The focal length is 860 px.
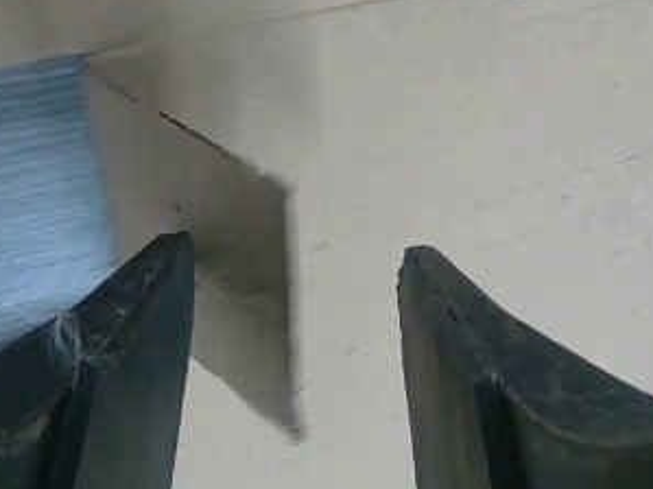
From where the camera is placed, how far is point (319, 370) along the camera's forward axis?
0.234 metres

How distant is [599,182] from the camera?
0.773 feet

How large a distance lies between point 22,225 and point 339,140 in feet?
0.226

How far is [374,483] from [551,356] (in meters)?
0.197

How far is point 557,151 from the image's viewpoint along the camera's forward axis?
221 millimetres

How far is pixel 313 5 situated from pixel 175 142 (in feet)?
0.140

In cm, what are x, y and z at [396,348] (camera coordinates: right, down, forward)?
(1.9, 2.8, 24.2)

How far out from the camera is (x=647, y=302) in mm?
285

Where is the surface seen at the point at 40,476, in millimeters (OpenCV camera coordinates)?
(-22, 18, 67)

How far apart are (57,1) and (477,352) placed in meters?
0.094

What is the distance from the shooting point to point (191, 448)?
0.231 meters

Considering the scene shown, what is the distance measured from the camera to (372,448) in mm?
268

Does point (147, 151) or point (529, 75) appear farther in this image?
point (529, 75)

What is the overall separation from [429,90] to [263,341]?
0.237ft

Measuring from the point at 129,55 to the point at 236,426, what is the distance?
0.379 ft

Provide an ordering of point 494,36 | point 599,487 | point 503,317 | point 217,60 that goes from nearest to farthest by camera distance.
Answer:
1. point 599,487
2. point 503,317
3. point 217,60
4. point 494,36

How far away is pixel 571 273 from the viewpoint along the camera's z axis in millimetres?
257

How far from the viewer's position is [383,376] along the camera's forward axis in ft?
0.812

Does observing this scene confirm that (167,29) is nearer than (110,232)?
Yes

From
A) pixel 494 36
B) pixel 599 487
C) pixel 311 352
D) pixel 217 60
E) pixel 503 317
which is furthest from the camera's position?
pixel 311 352

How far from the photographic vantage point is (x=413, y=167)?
7.96 inches

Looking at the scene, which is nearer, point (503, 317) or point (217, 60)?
point (503, 317)

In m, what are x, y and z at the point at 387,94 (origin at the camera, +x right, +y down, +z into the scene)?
(0.013, -0.033, 0.186)
